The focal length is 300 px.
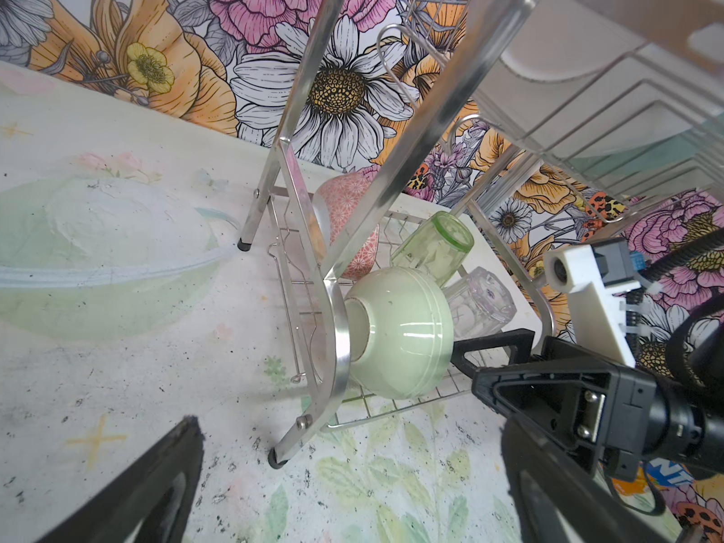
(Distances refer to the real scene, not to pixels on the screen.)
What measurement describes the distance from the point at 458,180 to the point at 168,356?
0.766m

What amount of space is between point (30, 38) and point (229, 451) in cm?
53.7

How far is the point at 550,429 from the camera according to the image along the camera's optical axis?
0.691ft

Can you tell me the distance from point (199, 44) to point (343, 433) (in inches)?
20.61

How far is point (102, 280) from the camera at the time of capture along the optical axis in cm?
27.0

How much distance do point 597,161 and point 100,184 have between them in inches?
17.75

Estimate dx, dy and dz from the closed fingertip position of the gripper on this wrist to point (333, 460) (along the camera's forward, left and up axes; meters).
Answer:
(0.195, 0.024, -0.117)

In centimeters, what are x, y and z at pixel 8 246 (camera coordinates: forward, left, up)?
(24.6, 29.7, 2.0)

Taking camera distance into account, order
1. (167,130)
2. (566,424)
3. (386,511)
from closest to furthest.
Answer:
(566,424), (386,511), (167,130)

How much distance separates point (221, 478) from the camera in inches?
9.33

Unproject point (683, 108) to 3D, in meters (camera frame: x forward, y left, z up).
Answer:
(0.139, -0.145, 0.068)

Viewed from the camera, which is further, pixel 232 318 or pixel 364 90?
pixel 364 90

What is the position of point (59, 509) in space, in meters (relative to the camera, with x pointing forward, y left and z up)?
(0.185, 0.184, -0.136)

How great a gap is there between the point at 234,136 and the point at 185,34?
0.155m

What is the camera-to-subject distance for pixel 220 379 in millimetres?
277

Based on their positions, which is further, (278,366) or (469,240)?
(469,240)

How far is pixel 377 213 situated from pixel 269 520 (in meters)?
0.235

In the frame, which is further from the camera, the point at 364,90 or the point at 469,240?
the point at 364,90

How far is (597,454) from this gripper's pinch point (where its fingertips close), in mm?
184

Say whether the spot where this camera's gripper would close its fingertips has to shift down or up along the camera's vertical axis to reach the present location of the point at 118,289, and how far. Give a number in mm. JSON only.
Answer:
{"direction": "up", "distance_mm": 32}

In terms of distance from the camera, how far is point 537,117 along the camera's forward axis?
0.189 metres

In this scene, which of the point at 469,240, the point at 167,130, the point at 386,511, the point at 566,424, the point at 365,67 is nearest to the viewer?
the point at 566,424

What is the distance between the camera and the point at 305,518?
25.2 cm

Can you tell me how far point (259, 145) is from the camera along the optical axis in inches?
22.51

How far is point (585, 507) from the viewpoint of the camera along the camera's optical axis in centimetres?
6.9

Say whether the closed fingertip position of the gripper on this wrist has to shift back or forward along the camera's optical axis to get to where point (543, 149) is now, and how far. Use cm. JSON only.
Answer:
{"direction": "forward", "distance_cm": 9.6}

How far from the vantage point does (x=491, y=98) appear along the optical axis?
220mm
